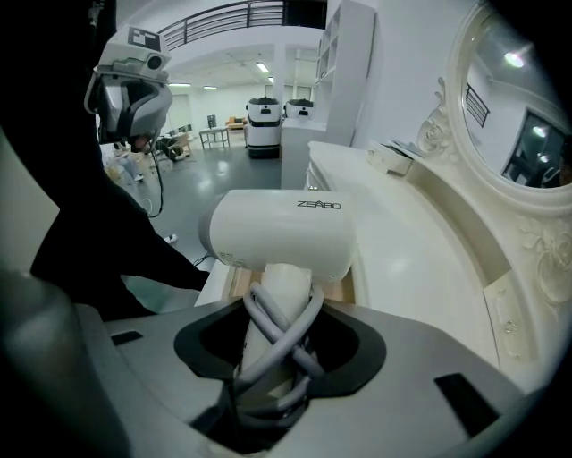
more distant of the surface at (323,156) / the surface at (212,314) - the surface at (323,156)
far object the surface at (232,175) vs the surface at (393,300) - the surface at (232,175)
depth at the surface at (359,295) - 14 cm
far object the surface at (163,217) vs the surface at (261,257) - the surface at (163,217)
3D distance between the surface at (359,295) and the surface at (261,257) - 12 cm
